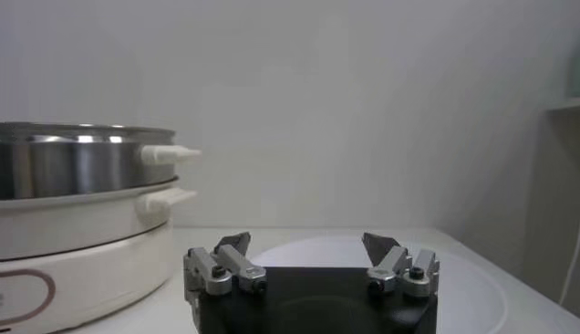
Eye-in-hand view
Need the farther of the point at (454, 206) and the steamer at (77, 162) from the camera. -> point at (454, 206)
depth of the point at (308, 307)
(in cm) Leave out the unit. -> 13.2
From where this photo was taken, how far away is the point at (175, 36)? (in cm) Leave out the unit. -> 69.5
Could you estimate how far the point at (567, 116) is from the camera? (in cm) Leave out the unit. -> 66.4
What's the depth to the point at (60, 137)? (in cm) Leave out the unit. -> 29.7
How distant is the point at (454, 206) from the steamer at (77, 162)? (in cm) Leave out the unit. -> 72.0
